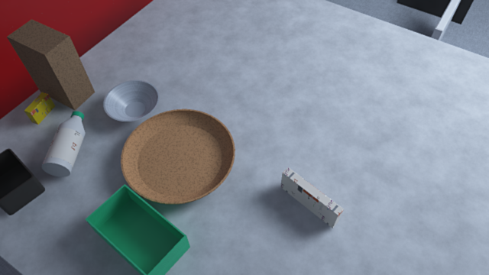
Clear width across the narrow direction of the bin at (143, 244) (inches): 3.9
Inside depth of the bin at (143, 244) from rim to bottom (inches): 2.3
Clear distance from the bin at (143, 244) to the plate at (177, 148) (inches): 0.3
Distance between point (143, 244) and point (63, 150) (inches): 11.7
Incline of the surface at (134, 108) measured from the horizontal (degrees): 0
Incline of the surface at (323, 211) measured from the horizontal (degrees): 90
